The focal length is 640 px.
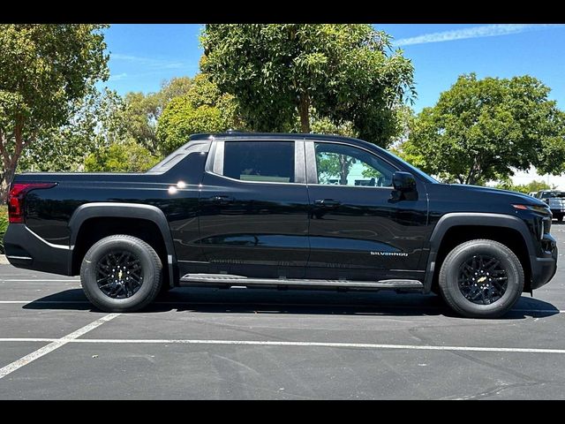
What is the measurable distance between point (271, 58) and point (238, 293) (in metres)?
10.3

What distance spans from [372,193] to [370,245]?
55 centimetres

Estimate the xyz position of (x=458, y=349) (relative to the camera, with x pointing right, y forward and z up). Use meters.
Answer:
(1.53, 5.58, -1.19)

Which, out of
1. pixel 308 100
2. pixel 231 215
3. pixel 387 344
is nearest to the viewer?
pixel 387 344

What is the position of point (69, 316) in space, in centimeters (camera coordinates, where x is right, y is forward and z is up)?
(-231, 695, -113)

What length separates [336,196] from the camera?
6820mm

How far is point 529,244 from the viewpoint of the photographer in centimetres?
684

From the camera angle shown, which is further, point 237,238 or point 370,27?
point 370,27

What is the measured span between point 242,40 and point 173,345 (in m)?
12.9

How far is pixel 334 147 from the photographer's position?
23.3 feet

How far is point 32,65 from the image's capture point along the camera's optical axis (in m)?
24.3

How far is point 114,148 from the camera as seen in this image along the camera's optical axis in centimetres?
5759

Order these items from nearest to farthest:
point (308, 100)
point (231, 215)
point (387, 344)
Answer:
1. point (387, 344)
2. point (231, 215)
3. point (308, 100)

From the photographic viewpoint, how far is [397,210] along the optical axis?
6781mm

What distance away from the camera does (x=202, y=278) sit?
6902 mm

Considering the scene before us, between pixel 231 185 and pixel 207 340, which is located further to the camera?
pixel 231 185

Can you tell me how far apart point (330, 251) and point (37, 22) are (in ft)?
12.2

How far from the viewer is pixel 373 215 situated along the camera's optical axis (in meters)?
6.77

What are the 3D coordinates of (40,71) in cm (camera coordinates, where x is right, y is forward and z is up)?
(-914, 2420, 528)

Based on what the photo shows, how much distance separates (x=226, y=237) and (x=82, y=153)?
41.2 meters

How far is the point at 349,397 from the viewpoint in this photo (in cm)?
422

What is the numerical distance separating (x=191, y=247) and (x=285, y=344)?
1.81 m

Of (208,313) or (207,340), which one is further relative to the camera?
(208,313)
